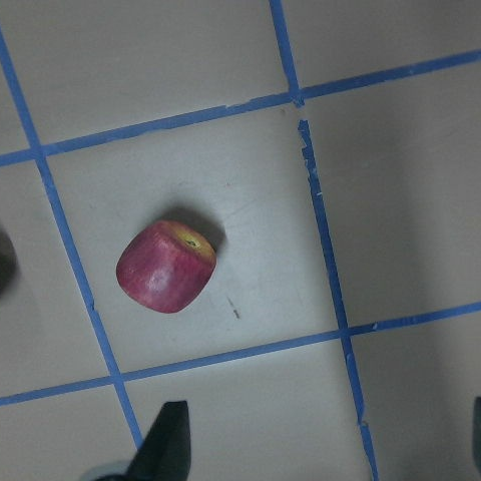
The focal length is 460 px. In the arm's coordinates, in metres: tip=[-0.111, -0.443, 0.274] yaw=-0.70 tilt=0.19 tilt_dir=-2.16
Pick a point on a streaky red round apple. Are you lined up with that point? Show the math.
Streaky red round apple: at (165, 266)
Going straight down, the gripper lands at: (298, 215)
Error right in the image ≈ -0.115 m
Error up in the image ≈ -0.031 m
Image right, in the arm's axes = (cos(yaw), sin(yaw)) = (cos(-0.70), sin(-0.70)) = (0.765, -0.644)
Image up, in the arm's axes = (-sin(yaw), cos(yaw)) = (0.644, 0.765)
Move = error right × image right + error up × image up = -0.115 × (0.765, -0.644) + (-0.031) × (0.644, 0.765) = (-0.108, 0.050) m
Goal = tip + move = (-0.111, -0.443) + (-0.108, 0.050) = (-0.219, -0.393) m
Distance to move = √((-0.108)² + 0.050²) = 0.119 m
Lined up (within 0.02 m)? 0.119 ≥ 0.02, so no
